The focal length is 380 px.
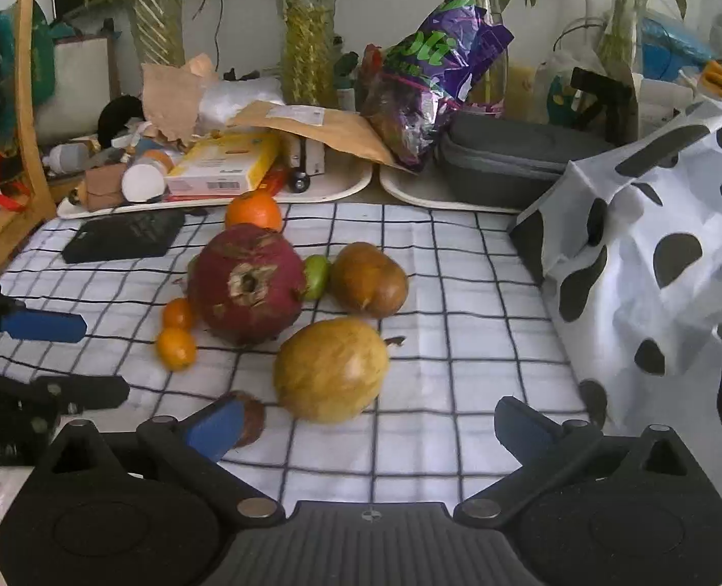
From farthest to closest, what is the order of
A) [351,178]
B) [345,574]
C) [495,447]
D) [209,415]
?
[351,178] → [495,447] → [209,415] → [345,574]

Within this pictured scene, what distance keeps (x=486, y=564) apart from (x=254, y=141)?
0.467m

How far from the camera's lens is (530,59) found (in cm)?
78.6

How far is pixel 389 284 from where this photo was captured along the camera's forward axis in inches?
9.87

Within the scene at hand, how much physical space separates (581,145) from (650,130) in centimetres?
11.9

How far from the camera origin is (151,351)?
24.8 centimetres

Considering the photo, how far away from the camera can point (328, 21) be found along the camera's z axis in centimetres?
39.0

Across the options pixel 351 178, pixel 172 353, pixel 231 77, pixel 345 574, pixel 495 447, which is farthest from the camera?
pixel 231 77

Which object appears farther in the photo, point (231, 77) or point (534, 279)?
point (231, 77)

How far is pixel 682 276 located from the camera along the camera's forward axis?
0.671 ft

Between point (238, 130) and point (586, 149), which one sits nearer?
point (586, 149)

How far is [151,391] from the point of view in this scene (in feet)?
0.735

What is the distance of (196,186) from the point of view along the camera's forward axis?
1.282 feet

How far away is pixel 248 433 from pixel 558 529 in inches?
7.03

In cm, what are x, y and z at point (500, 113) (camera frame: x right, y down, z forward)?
(18.9, -24.7, 45.8)

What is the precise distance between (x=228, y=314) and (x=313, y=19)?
1.279 ft

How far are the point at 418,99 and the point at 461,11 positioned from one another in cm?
11.7

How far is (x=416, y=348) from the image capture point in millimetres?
249

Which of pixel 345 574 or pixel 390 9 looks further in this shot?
pixel 390 9

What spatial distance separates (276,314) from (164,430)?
0.484ft

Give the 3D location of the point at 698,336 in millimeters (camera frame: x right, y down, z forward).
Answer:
(213, 25, 170)

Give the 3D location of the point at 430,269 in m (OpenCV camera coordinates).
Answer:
(0.056, -0.019, 0.308)

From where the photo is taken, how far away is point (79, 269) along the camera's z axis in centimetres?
31.6
